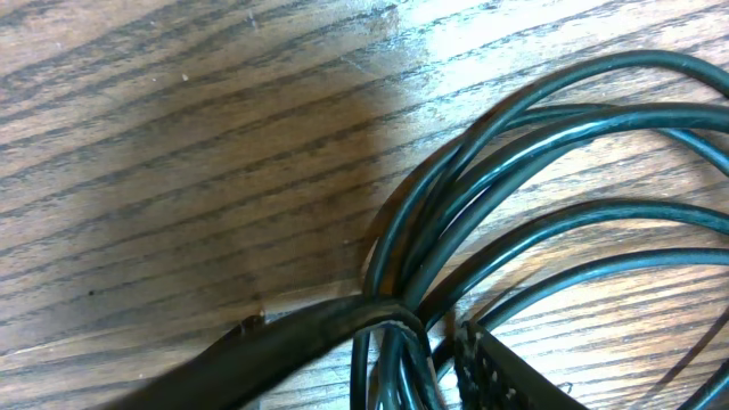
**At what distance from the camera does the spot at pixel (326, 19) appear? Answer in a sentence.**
The camera is separated from the spot at pixel (326, 19) by 76 mm.

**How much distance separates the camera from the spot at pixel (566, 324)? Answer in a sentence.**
The distance between the lens and the spot at pixel (566, 324) is 104 mm.

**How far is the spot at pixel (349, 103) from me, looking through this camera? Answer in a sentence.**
The range from the camera to the spot at pixel (349, 103) is 81 mm.

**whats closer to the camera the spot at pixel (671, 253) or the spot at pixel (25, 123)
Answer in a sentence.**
Comparing the spot at pixel (671, 253) and the spot at pixel (25, 123), the smaller distance from the camera belongs to the spot at pixel (25, 123).

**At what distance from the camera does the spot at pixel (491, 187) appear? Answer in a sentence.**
From the look of it, the spot at pixel (491, 187) is 86 mm from the camera.

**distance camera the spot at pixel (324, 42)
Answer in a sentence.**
Measured from the camera, the spot at pixel (324, 42) is 77 mm away.

